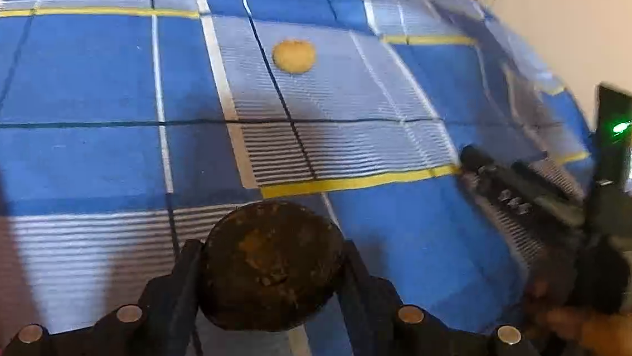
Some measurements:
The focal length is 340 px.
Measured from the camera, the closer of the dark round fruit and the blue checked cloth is the dark round fruit.
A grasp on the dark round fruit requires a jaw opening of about 4 centimetres.
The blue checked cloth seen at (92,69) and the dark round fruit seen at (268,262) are 16 centimetres apart.
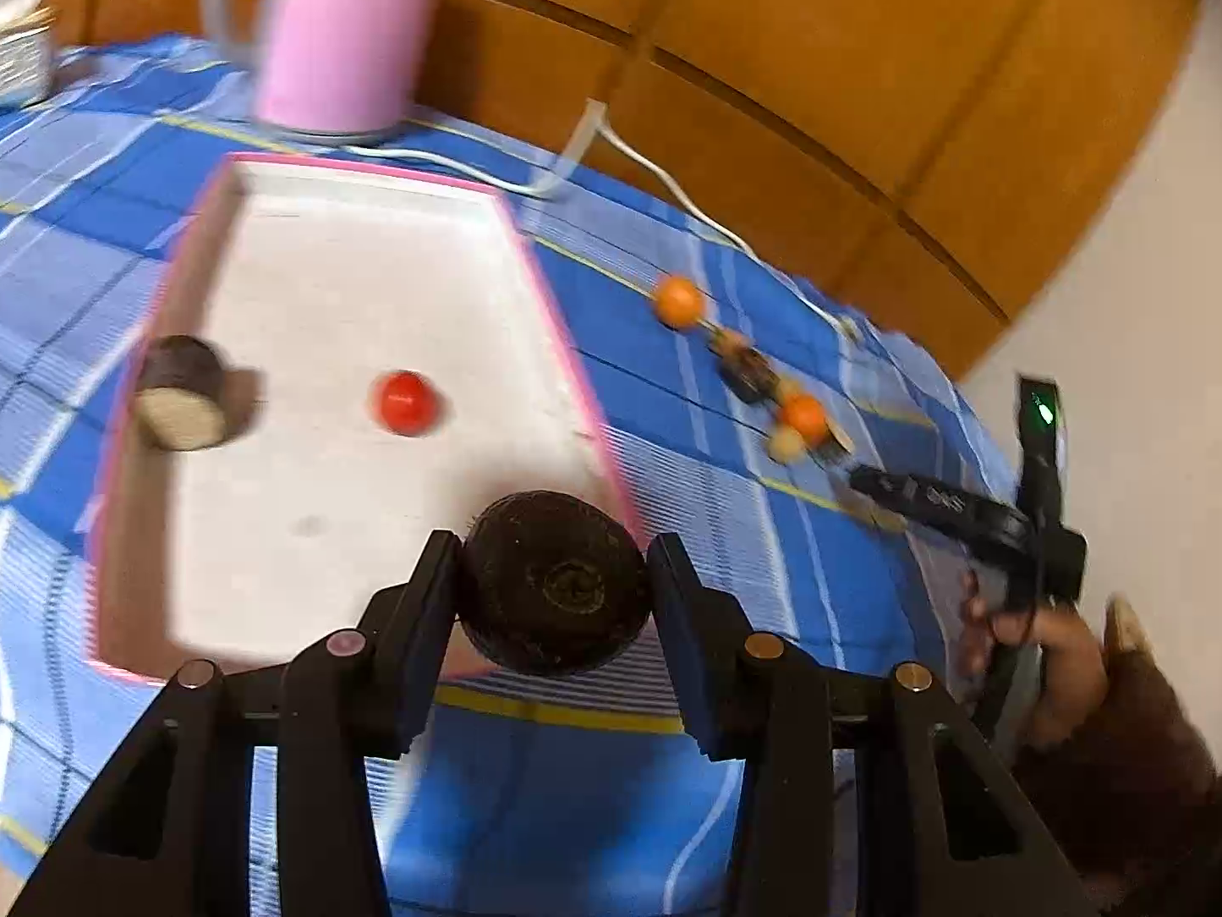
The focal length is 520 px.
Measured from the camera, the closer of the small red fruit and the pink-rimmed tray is the small red fruit.
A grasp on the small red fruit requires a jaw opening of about 3 centimetres.
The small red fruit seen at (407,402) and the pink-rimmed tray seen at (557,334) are 9 centimetres apart.
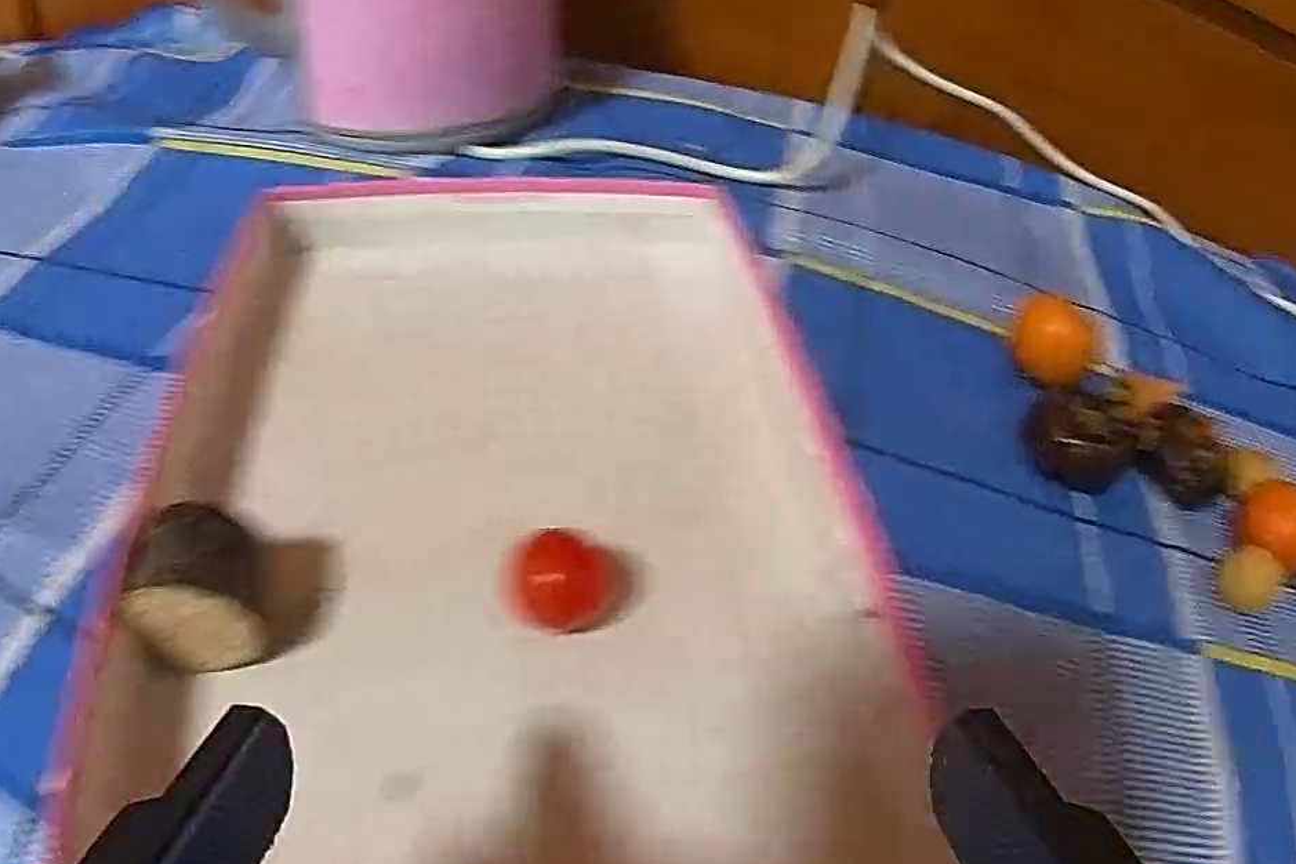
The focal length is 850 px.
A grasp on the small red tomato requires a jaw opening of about 3 centimetres.
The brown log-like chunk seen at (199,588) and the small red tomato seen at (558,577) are 8 centimetres apart.
